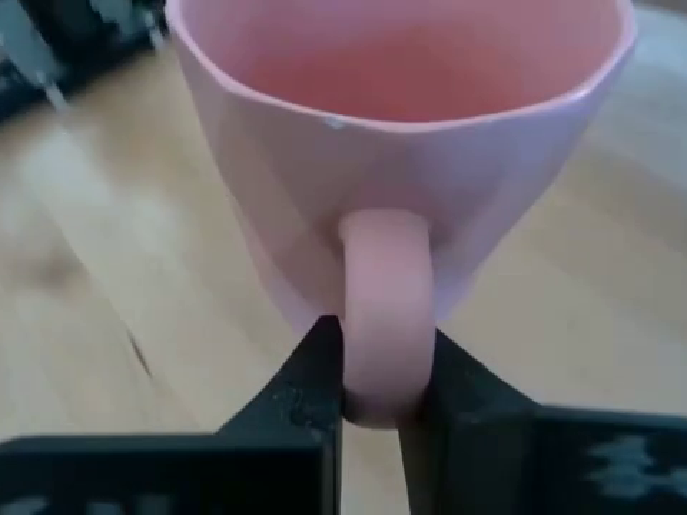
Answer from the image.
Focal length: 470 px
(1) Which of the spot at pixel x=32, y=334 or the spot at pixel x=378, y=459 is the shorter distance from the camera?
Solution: The spot at pixel x=378, y=459
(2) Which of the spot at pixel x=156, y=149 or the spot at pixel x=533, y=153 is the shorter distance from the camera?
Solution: The spot at pixel x=533, y=153
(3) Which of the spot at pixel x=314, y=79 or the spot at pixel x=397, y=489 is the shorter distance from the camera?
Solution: The spot at pixel x=314, y=79
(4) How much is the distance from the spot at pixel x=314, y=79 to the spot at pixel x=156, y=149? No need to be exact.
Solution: ~24cm
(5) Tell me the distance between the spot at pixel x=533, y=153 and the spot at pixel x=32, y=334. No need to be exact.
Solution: ~28cm
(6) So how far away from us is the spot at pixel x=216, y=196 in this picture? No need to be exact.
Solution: ~30cm
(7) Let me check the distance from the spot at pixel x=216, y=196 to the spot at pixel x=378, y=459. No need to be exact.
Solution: ~19cm
